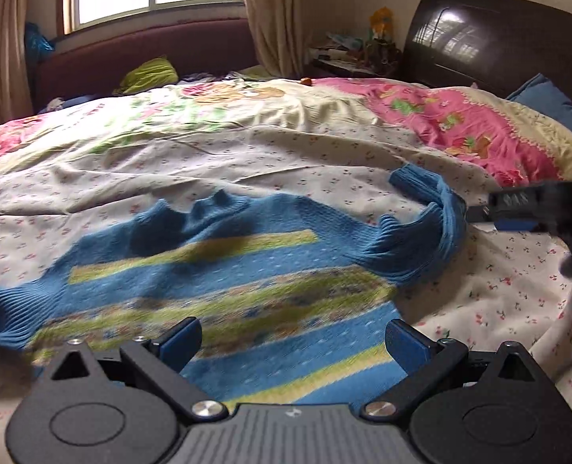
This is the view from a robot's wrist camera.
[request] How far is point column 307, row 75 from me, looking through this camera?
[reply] 164.9cm.
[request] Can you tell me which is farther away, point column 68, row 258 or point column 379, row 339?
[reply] Point column 68, row 258.
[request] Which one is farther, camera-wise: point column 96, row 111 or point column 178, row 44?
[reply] Point column 178, row 44.
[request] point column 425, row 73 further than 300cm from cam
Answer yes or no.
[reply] No.
